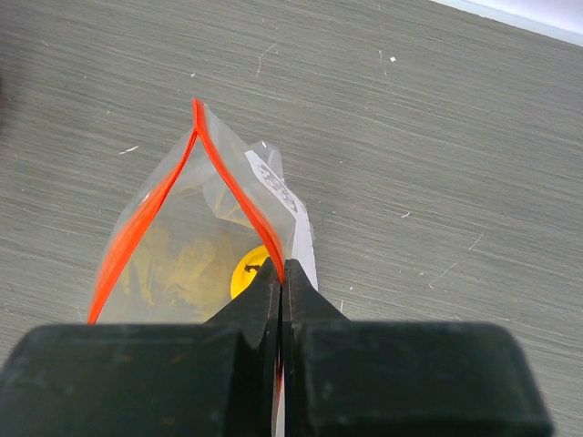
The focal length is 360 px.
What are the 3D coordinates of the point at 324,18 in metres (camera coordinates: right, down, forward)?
(0.051, -0.273, 0.476)

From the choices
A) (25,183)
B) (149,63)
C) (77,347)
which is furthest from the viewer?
(149,63)

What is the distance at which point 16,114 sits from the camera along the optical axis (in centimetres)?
42.4

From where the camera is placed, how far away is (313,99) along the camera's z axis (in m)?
0.45

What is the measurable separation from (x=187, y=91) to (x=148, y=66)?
0.196 ft

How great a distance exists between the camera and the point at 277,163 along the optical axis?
43.5 centimetres

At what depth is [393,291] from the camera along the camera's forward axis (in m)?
0.42

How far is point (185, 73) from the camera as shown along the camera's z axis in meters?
0.45

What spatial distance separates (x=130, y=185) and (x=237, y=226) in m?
0.14

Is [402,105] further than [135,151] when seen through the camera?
Yes

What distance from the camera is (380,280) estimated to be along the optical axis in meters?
0.42

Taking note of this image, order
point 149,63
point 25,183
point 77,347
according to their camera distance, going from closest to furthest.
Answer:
point 77,347
point 25,183
point 149,63

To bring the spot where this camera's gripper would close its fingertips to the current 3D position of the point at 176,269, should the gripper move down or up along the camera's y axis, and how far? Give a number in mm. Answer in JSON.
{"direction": "down", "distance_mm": 34}

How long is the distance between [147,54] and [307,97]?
0.21 m

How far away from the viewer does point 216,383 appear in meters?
0.04

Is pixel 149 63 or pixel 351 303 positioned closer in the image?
pixel 351 303

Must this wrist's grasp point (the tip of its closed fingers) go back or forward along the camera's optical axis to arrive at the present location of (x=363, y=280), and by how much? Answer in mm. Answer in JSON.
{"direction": "forward", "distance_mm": 269}

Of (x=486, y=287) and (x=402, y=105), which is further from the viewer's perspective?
(x=402, y=105)

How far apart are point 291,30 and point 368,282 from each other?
340 millimetres

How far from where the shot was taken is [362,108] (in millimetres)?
456

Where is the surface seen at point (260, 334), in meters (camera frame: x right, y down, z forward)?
(-0.005, 0.022, 0.072)

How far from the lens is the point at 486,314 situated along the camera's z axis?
421mm

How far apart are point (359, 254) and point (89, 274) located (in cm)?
30.8

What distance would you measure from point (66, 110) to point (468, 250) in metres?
0.52

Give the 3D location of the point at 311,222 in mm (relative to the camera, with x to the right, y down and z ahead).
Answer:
(30, 0, 426)

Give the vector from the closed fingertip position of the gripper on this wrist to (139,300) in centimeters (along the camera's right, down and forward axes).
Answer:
(-16.0, 6.9, 24.4)

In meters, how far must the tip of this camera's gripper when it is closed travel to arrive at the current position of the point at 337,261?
0.28
